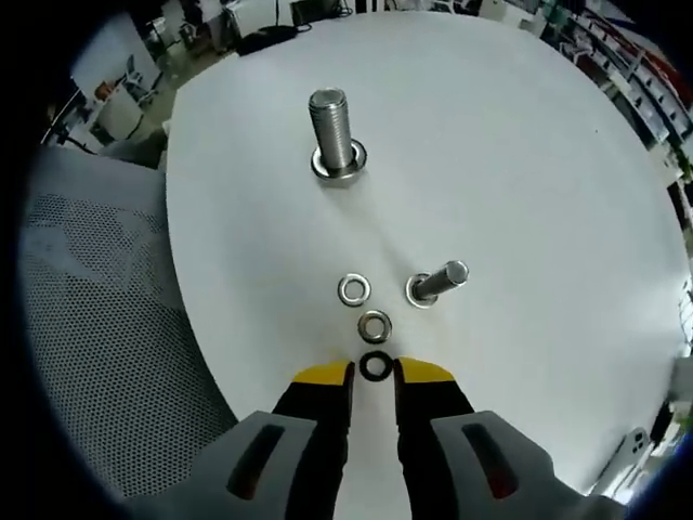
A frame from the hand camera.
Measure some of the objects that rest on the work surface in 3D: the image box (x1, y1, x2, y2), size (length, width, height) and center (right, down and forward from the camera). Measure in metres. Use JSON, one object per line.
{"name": "silver metal bolt", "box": [309, 88, 354, 170], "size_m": [0.020, 0.019, 0.068], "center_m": [-0.007, -0.068, 0.123]}
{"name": "silver metal bolt", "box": [405, 261, 469, 309], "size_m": [0.020, 0.016, 0.061], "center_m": [0.041, 0.012, 0.102]}

